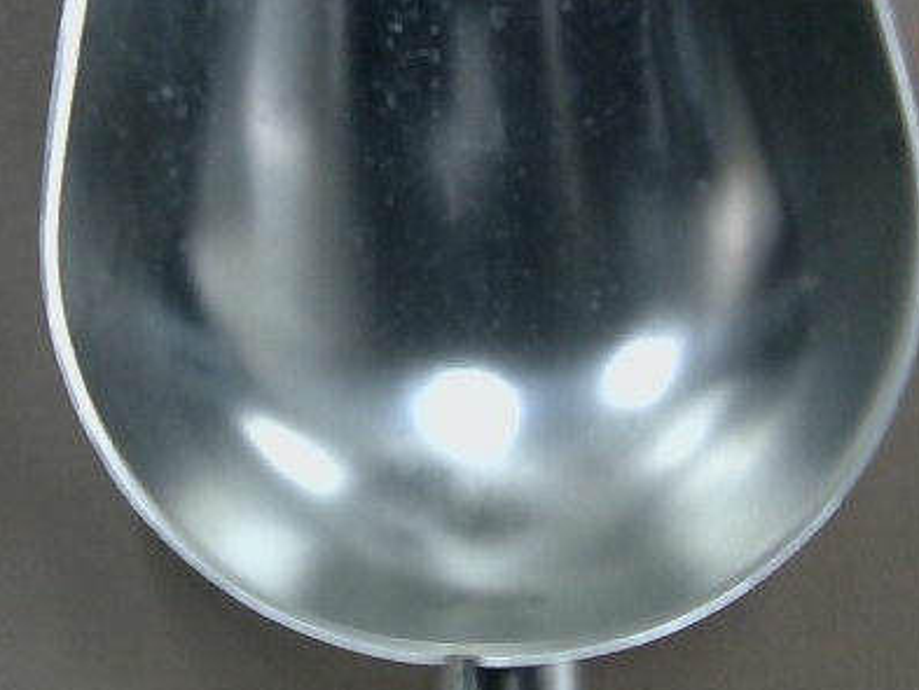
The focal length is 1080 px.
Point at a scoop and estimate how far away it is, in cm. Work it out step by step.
Position in the image: (485, 232)
Endpoints: (52, 332), (917, 332)
Size in the image = 917 - 52 = 865 px
Physical size ≈ 11.9 cm
Depth = focal length × physical size / size in the image = 1080 × 11.9 / 865 = 14.9 cm
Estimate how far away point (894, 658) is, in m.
0.17
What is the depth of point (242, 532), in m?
0.15
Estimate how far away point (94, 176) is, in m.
0.15
